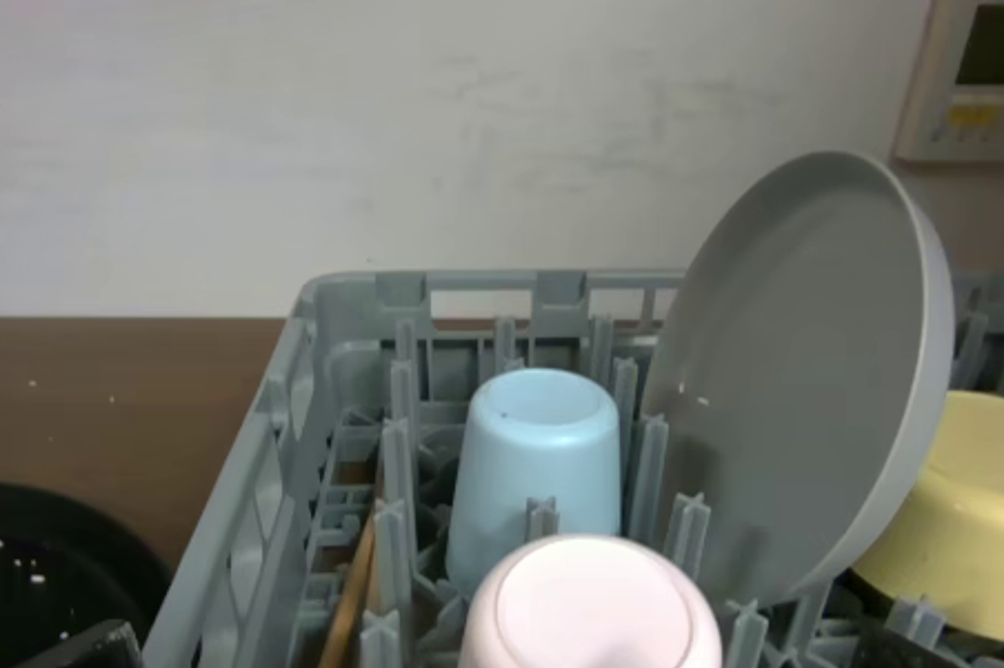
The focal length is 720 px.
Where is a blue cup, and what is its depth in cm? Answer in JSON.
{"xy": [536, 456], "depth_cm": 26.5}
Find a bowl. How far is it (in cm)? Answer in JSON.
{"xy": [1002, 511], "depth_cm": 27.8}
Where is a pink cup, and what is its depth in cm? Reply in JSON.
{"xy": [585, 644], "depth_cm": 15.0}
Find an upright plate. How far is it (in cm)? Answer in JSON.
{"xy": [814, 367], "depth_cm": 28.4}
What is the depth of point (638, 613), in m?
0.157
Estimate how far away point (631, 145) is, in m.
0.566
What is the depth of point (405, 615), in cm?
27.8
